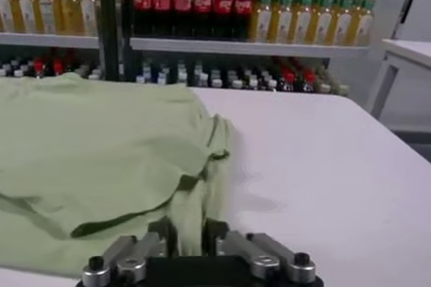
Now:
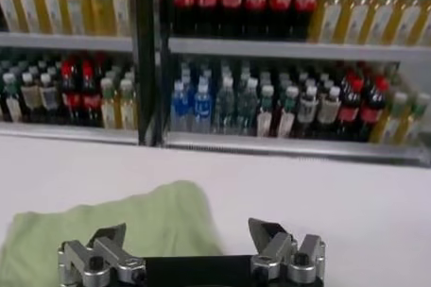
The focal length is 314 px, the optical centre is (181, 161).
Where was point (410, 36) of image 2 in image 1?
[326, 37]
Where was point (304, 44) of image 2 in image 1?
[244, 43]
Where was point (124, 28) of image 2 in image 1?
[91, 28]
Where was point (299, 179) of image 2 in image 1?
[211, 98]
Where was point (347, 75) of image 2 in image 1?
[282, 70]
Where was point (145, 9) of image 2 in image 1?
[109, 10]
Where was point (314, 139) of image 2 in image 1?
hidden
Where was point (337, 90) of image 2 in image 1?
[275, 82]
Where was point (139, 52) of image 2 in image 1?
[104, 48]
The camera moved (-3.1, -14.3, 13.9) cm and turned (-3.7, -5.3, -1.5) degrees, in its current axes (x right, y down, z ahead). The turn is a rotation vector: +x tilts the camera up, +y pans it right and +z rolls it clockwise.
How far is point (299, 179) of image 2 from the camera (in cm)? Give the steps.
Same point in image 1: (211, 98)
Lens distortion: small
Corrected for the turn = (211, 98) rotated by (3.7, 5.3, 1.5) degrees = (243, 77)
Parallax in y = 77 - 179 = -102 px
Pixels from centre = 77 - 161 = -84 px
Depth = (focal length · move down - pixels from centre · move ahead) / parallax = (314 · (-14.3) - (-84) · 13.9) / (-102) = (-4490.2 - (-1167.6)) / (-102) = -3322.6 / (-102) = 32.6 cm
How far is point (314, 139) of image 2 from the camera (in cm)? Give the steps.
Same point in image 1: hidden, so can't triangulate
Depth by eye ≈ 110.9 cm
